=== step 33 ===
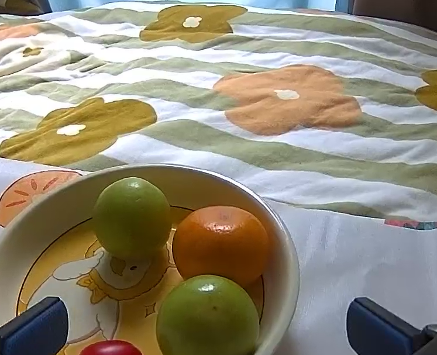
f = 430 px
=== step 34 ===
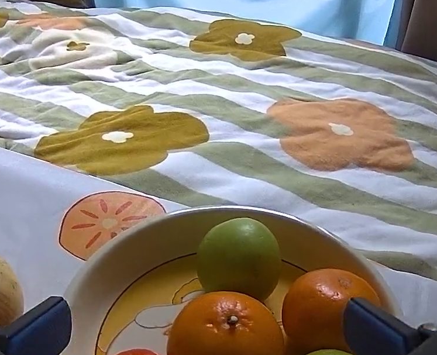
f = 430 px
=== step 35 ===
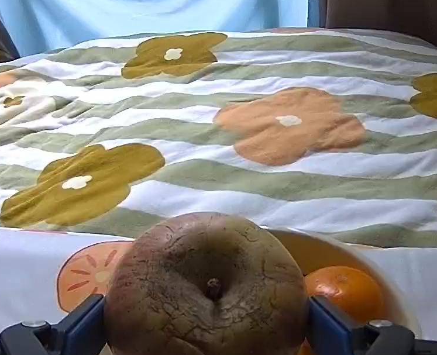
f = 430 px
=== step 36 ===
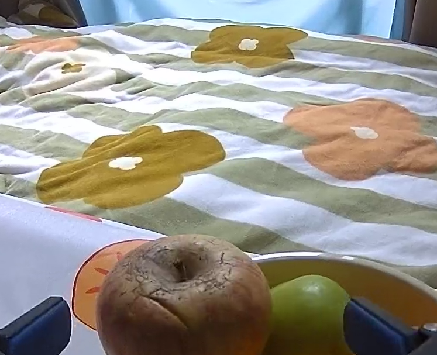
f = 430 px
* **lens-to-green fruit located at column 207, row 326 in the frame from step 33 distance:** 19.8 cm
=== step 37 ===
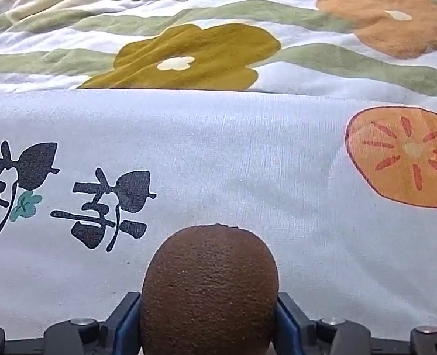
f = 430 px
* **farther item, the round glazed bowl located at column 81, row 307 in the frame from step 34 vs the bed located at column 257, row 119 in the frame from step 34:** The bed
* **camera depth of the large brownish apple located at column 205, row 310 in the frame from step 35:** 11.2 cm
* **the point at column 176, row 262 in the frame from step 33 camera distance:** 25.8 cm
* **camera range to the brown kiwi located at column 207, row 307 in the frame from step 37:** 11.7 cm
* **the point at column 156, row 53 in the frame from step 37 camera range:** 63.6 cm
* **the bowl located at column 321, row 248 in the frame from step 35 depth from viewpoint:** 29.3 cm
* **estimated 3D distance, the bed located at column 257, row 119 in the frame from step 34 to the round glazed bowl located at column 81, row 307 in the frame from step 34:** 61.6 cm
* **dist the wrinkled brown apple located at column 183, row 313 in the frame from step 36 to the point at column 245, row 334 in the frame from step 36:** 2.5 cm
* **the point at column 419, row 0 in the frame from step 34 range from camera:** 114.9 cm
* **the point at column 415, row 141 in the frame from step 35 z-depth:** 73.7 cm
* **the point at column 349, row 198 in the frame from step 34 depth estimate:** 65.0 cm
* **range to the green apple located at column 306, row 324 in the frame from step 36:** 17.9 cm
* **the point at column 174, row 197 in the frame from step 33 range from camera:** 32.1 cm
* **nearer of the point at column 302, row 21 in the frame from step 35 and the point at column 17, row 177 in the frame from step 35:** The point at column 17, row 177 in the frame from step 35
